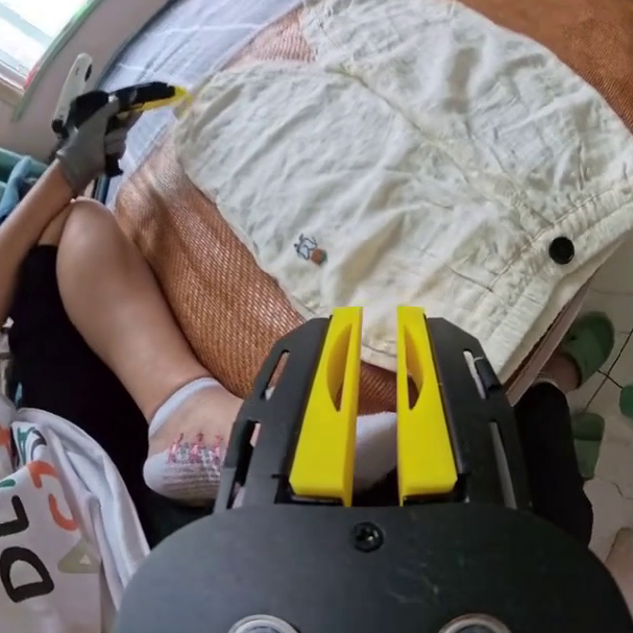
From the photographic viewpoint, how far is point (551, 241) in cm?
15.3

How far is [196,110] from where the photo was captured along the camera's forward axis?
0.419 metres

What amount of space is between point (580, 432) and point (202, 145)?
90.1 centimetres

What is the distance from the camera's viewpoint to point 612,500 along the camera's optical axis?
0.385 metres

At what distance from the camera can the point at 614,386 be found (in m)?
0.434

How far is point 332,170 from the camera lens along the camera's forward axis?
25.8 centimetres

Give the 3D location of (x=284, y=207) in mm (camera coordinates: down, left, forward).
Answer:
(-105, 34, 275)

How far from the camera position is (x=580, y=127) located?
0.147 metres

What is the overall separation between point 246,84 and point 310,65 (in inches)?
4.37

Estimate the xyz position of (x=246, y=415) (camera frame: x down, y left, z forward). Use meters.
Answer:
(0.027, 0.020, 0.079)

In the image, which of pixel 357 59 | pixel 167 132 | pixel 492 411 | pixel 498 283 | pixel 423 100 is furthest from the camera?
pixel 167 132

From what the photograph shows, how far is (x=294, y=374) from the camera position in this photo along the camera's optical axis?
3.47 inches

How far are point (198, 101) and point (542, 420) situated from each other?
74.6 cm

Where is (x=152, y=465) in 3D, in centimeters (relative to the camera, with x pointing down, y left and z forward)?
(13.3, 15.8, 23.4)

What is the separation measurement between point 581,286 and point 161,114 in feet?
2.431

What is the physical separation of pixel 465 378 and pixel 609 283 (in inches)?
30.24

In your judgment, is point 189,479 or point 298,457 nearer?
point 298,457

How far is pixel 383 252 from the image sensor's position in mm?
218

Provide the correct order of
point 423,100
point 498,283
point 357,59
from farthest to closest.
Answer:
point 357,59 > point 423,100 > point 498,283

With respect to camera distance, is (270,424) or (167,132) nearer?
(270,424)

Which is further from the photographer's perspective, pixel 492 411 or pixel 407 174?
pixel 407 174

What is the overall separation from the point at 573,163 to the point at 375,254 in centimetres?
18.1

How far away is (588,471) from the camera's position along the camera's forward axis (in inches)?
15.52
